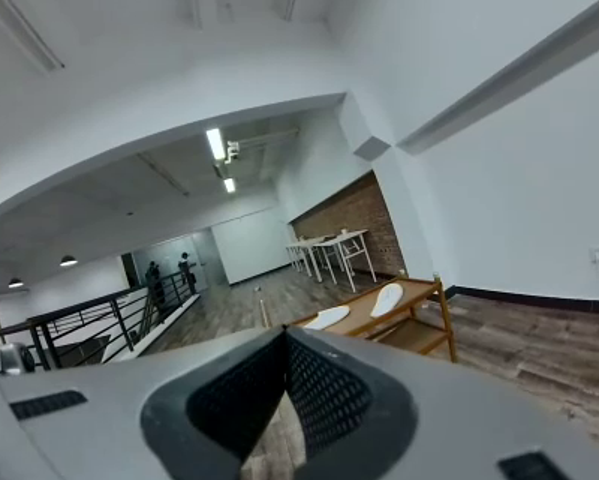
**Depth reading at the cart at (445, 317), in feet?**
about 2.8 ft

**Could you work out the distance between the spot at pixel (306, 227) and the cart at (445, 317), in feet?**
about 16.5 ft

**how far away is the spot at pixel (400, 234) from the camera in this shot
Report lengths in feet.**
about 7.2 ft

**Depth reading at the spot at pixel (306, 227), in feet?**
about 19.1 ft

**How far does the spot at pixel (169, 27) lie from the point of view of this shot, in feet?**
about 4.8 ft

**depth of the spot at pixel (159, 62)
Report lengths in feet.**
about 4.8 ft

